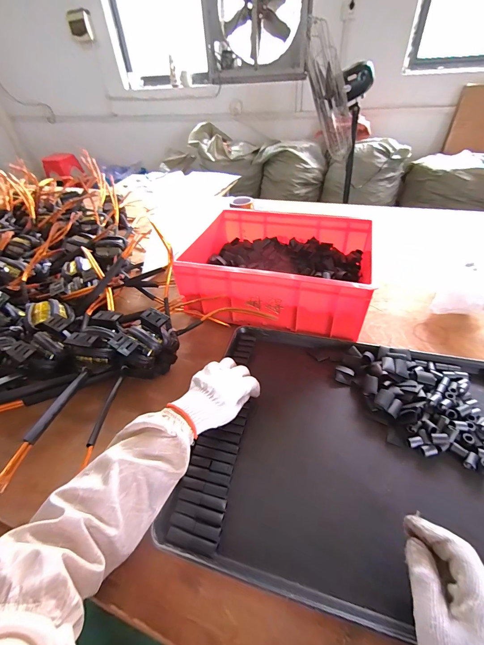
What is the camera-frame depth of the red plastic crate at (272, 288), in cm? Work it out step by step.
Opposite edges: (173, 262), (373, 289)
Actual span across the view ≈ 47.4 cm
Span in the image = sqrt((373 - 173)^2 + (289 - 262)^2) = 202 px
Focal length ≈ 290 px
Depth = focal length * actual span / span in the image = 290 * 47.4 / 202 = 68.0 cm
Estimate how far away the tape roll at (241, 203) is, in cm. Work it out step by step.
Opposite edges: (229, 203), (253, 204)
Actual span across the view ≈ 9.1 cm
Span in the image = sqrt((253 - 229)^2 + (204 - 203)^2) = 24 px
Depth = focal length * actual span / span in the image = 290 * 9.1 / 24 = 110.0 cm
